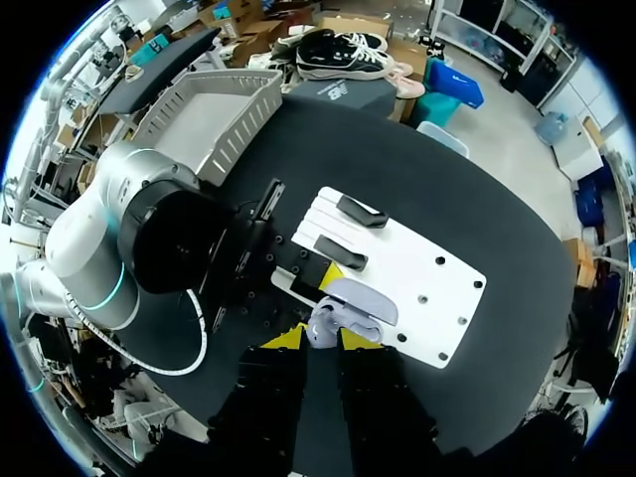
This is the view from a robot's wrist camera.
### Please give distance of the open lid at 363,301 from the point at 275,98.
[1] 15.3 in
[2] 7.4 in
1

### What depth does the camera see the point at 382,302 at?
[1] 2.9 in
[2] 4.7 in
2

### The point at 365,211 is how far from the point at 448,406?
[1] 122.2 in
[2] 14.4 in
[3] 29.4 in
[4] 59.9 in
2

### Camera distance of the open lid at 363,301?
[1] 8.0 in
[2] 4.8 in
2

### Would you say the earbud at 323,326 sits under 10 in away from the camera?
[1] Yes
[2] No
1

